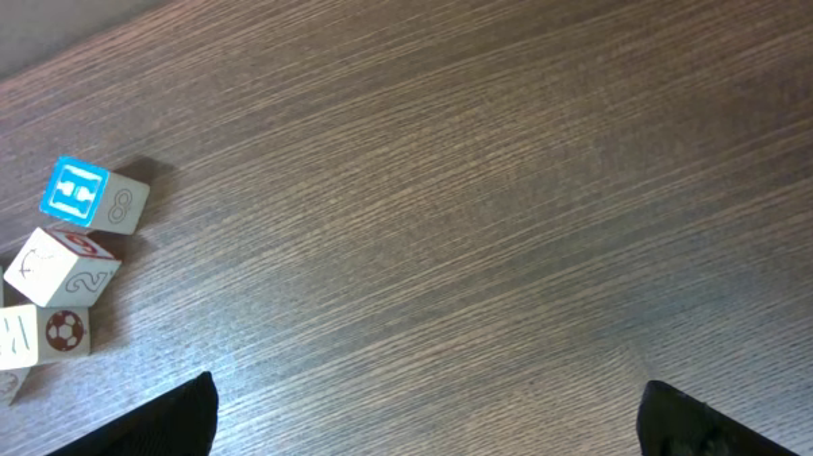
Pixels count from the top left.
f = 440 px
Operator: Would shifting the gripper slightly leftward, as seen by the camera, bring it nearer to the cube near (95, 197)?
Robot: yes
Operator: If the gripper moved right, as seen from its wrist camera, would that carry it toward the cube near (95, 197)?
Robot: no
Operator: If this photo were mirrored left to right, would the baseball block near (43, 332) end up on the right half?
Robot: yes
